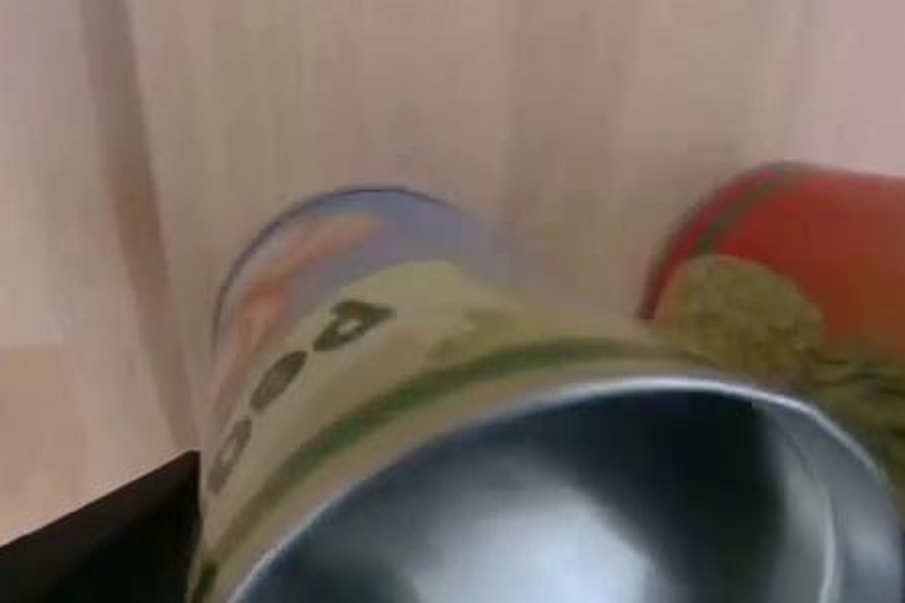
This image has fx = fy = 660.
* **the can at [847, 281] horizontal side vs hand:** Right.
* **required vertical gripper shift to the can at [847, 281], wrist frame:** 2.9 centimetres up.
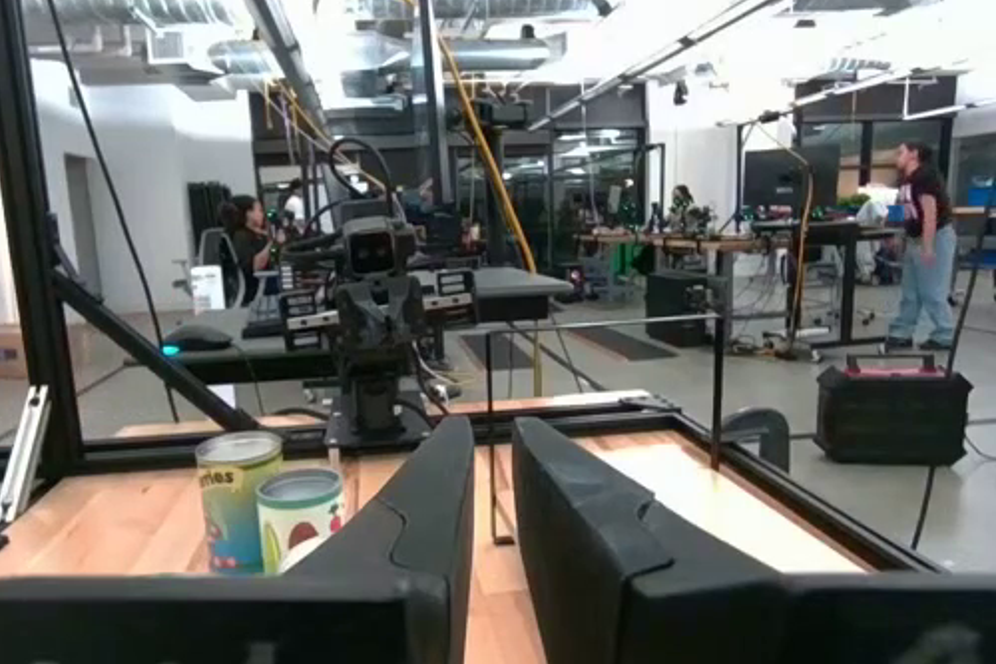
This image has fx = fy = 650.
* **the can at [240, 455] horizontal side vs hand:** Left.
* **required vertical gripper shift to the can at [240, 455], wrist frame:** 21.1 centimetres down.
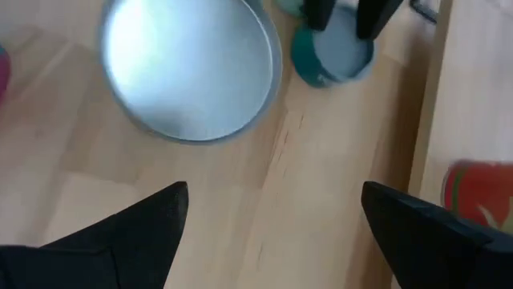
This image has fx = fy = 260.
* **the can at [478, 181] horizontal side vs hand:** Right.
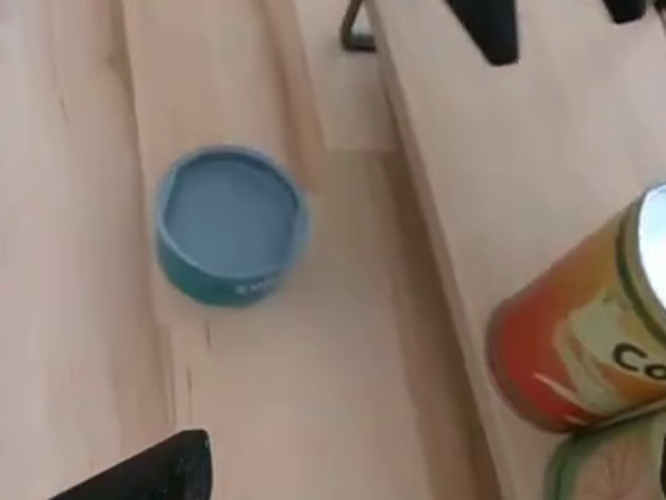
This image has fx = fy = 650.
* **the bluish-topped can at [234, 220] horizontal side vs hand:** Left.
